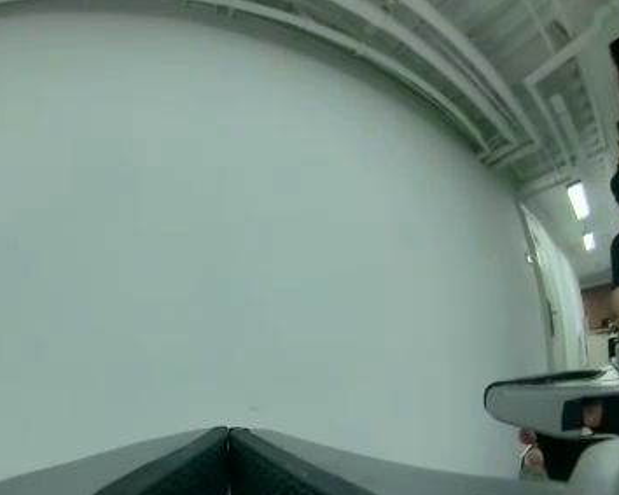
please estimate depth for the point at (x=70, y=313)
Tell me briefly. The distance from the camera to the point at (x=70, y=313) is 349 mm.
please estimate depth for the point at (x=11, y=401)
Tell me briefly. The distance from the camera to the point at (x=11, y=401) is 216 mm.
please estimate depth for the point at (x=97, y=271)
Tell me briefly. The distance from the camera to the point at (x=97, y=271) is 409 mm.
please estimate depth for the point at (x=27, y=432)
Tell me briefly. The distance from the camera to the point at (x=27, y=432) is 211 mm.
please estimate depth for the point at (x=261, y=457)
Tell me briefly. The distance from the camera to the point at (x=261, y=457) is 73 mm.
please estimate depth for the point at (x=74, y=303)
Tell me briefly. The distance from the camera to the point at (x=74, y=303) is 360 mm.
